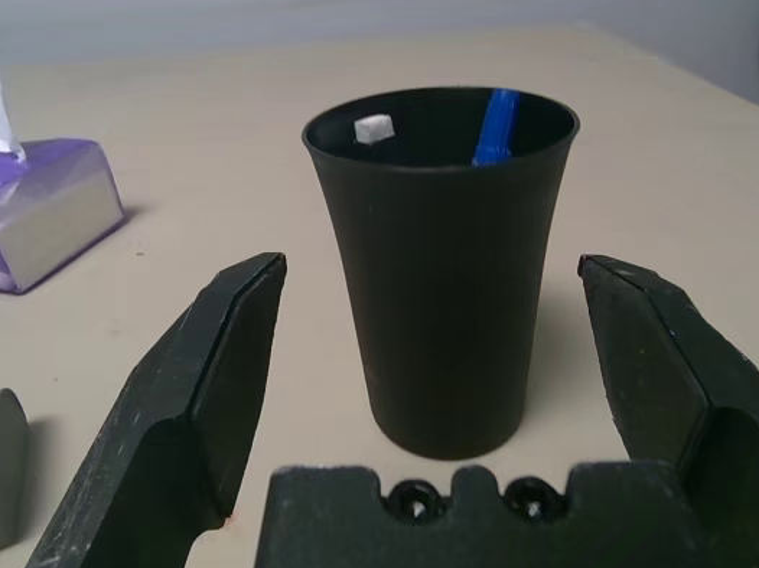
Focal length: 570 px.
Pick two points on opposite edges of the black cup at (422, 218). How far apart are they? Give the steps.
Physical size ≈ 12.5 cm
Edges: (382, 430), (448, 89)
Apparent size = √((448 - 382)² + (430 - 89)²) = 347 px
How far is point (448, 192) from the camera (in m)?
0.140
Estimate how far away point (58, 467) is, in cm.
20.7
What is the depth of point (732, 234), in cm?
32.0
